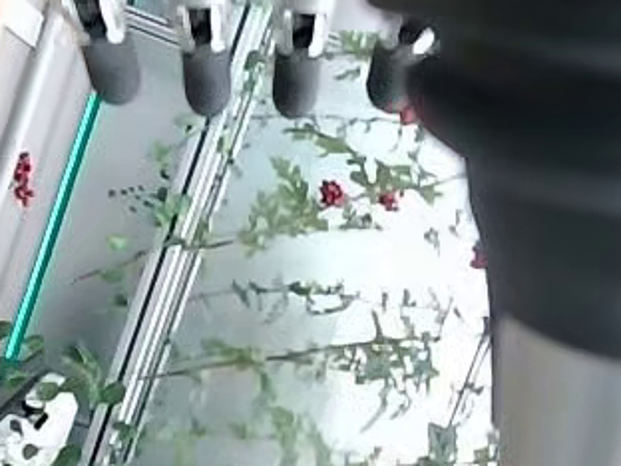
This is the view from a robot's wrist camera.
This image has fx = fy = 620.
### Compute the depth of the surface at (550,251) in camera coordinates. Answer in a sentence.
Seen from the camera, the surface at (550,251) lies at a depth of 74 mm.

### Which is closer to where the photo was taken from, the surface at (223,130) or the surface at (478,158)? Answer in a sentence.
Of the surface at (223,130) and the surface at (478,158), the camera is closer to the surface at (478,158).

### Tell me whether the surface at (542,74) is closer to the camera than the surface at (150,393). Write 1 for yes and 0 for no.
1

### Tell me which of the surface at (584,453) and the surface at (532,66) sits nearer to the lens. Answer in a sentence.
In this photo, of the surface at (584,453) and the surface at (532,66), the one closer to the camera is the surface at (532,66).

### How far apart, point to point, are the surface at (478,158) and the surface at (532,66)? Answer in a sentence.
Measured point to point, the surface at (478,158) and the surface at (532,66) are 12 mm apart.

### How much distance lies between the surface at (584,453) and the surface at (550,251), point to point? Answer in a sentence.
The direct distance between the surface at (584,453) and the surface at (550,251) works out to 33 mm.

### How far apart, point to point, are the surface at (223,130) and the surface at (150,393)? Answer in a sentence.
The distance of the surface at (223,130) from the surface at (150,393) is about 397 mm.

